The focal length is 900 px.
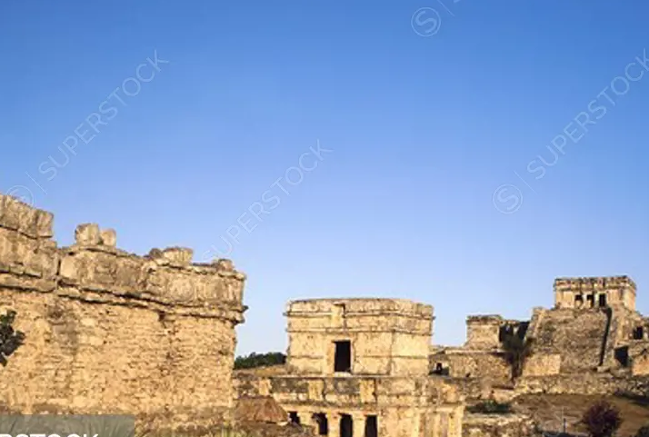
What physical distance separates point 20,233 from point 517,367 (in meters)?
44.3

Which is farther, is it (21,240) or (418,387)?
(418,387)

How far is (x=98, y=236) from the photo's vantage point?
15299 millimetres

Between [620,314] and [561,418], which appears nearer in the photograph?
[561,418]

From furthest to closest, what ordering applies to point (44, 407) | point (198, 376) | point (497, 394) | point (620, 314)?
point (620, 314) > point (497, 394) > point (198, 376) > point (44, 407)

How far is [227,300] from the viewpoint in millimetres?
17597

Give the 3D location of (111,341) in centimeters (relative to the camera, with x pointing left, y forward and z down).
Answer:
(355, 1498, 205)

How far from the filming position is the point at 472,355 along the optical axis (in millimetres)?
55976

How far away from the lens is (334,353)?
30.5 metres

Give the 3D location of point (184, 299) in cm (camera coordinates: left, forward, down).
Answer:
(258, 1665, 150)

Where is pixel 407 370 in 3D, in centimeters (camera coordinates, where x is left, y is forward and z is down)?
(-271, 2925, 495)

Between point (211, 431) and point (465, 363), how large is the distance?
40.9m

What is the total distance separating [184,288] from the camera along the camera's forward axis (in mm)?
16783

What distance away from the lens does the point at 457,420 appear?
30890mm

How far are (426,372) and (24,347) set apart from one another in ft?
62.9

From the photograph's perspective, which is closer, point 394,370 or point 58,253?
point 58,253

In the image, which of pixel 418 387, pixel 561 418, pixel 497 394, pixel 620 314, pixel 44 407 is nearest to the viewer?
pixel 44 407

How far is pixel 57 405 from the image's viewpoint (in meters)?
13.6

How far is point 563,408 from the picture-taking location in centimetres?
4213

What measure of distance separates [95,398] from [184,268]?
3296mm

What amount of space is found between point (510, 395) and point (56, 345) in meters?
36.1

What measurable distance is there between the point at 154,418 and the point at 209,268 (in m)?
3.23

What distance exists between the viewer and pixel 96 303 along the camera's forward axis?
14748 millimetres
